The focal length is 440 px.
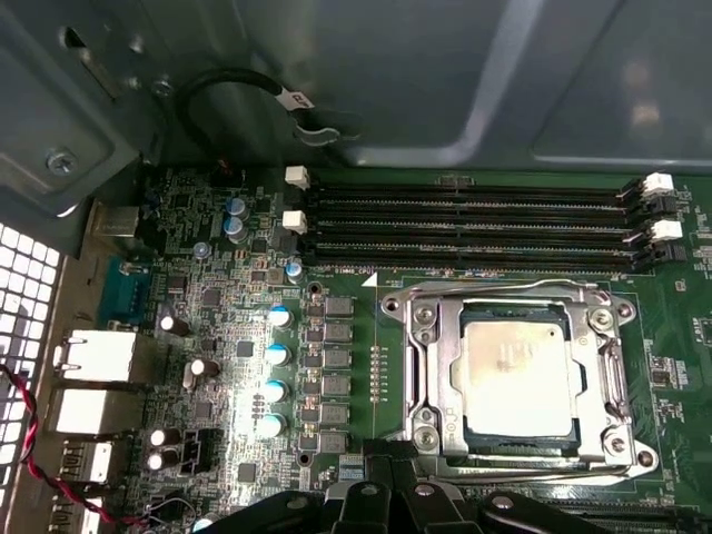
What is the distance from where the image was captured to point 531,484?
0.523 ft

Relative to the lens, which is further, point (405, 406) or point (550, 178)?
point (550, 178)

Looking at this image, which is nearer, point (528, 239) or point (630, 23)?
point (630, 23)

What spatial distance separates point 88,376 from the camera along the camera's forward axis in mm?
147

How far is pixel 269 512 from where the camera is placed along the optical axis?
9.4cm

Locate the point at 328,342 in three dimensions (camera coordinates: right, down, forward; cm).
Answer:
(-1.0, 2.7, 17.3)

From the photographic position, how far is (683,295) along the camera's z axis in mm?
179

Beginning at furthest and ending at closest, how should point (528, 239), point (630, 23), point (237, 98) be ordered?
point (528, 239) > point (237, 98) > point (630, 23)

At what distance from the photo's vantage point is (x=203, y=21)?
130 millimetres

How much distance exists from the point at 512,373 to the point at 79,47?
17.1 centimetres

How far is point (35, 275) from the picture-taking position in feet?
0.46

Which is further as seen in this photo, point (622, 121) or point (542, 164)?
point (542, 164)

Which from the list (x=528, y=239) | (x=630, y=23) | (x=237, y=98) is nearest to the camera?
(x=630, y=23)

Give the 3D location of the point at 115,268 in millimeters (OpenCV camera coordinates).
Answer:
(-97, -2, 178)

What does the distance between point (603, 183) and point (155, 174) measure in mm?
201

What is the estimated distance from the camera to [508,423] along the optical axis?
160 mm

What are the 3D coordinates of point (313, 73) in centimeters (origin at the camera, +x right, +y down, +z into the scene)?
(-1.4, -6.9, 15.1)

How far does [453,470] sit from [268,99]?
152mm

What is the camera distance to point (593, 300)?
0.18 meters

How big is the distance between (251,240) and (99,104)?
7.9 cm

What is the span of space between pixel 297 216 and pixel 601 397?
0.438 ft

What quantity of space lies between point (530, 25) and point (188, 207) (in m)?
0.15

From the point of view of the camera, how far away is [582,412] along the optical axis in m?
0.16
